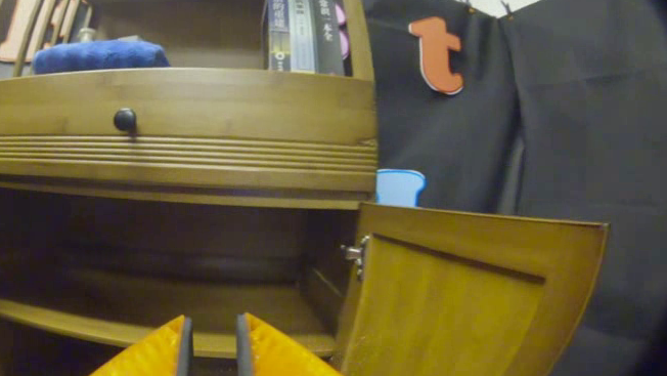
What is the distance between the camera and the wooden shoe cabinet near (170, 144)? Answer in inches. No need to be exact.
Close to 12in.
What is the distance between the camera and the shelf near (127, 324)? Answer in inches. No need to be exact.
Close to 14in.
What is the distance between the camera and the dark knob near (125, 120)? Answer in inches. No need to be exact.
Close to 11in.
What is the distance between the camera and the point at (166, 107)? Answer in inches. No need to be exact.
Close to 12in.
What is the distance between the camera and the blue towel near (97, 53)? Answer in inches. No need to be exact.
Close to 12in.
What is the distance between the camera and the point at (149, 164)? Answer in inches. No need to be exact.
Close to 12in.
